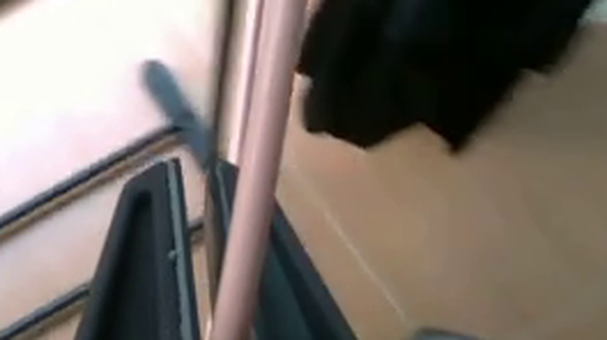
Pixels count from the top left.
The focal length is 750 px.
point x=433, y=221 compared to point x=63, y=329, nearer: point x=63, y=329
point x=171, y=122 observed depth (meters): 1.193
distance between point x=532, y=276 and point x=433, y=221 (meters): 0.166
sensor-to-point x=598, y=263 distance (meters): 1.248
depth to point x=562, y=334 (meters): 1.197
dist point x=171, y=122 to point x=63, y=329 (meters): 0.372
distance from point x=37, y=214 to point x=562, y=334 (meters): 0.816
point x=37, y=214 camera depth (meters): 1.117
